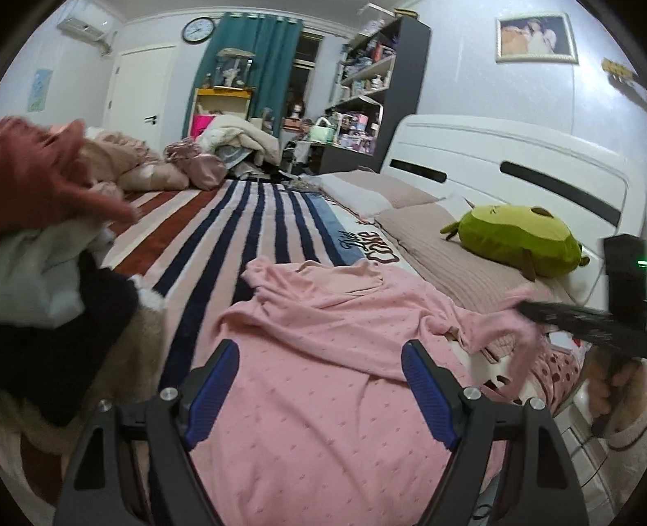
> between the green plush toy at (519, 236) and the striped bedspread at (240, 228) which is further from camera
The striped bedspread lies farther out.
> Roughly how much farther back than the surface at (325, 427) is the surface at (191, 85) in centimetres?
The gap is 192cm.
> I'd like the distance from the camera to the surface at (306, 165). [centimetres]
Its depth is about 179cm.
